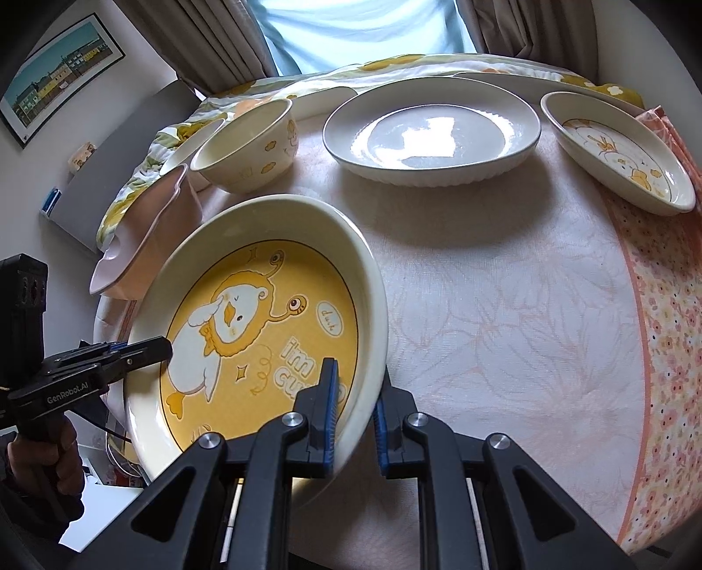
**Which object has the greater depth, the pale floral cloth seen at (505, 315) or the spot at (246, 176)?
1: the spot at (246, 176) 2: the pale floral cloth seen at (505, 315)**
1

**Which object has the greater depth, the spot at (493, 342) or the spot at (417, 256)?
1: the spot at (417, 256) 2: the spot at (493, 342)**
1

**Which object has the greater depth, the spot at (302, 312) or the spot at (424, 401)?
1: the spot at (302, 312) 2: the spot at (424, 401)**
1

